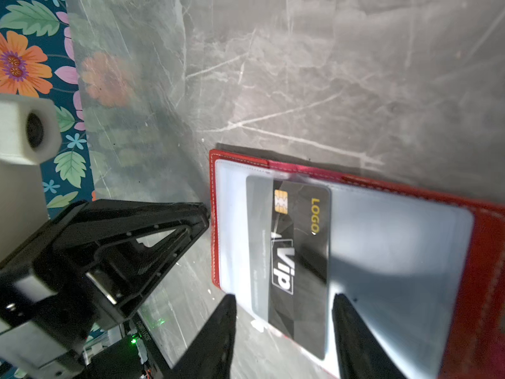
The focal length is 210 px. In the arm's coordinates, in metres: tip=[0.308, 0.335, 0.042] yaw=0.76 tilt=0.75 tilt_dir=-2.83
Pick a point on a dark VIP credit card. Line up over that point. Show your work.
Dark VIP credit card: at (292, 285)
Spot straight below the gripper: (307, 280)
Gap right in the image ≈ -0.010 m
Gap up in the image ≈ -0.007 m
Image right, in the arm's axes = (cos(yaw), sin(yaw)) = (cos(0.76), sin(0.76)) = (0.725, 0.689)
Image up, in the arm's axes = (-sin(yaw), cos(yaw)) = (-0.689, 0.725)
Move = gap right × image right + gap up × image up = -0.010 × (0.725, 0.689) + (-0.007) × (-0.689, 0.725) = (-0.002, -0.012) m
New position = tip + move = (0.308, 0.335) + (-0.002, -0.012) = (0.306, 0.323) m
Length of the move = √((-0.002)² + (-0.012)²) = 0.012 m
Lined up already (within 0.02 m)? 0.012 < 0.02, so yes
